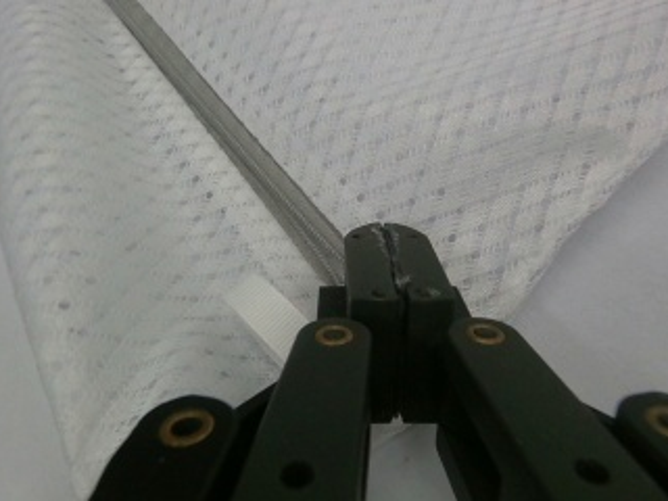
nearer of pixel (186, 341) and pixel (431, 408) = Pixel (431, 408)
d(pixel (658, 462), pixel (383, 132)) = 92 mm
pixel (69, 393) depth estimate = 104 mm
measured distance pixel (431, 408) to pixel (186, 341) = 57 mm
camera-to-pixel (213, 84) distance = 154 mm
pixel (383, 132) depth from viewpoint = 119 mm
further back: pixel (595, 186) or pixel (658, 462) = Pixel (595, 186)
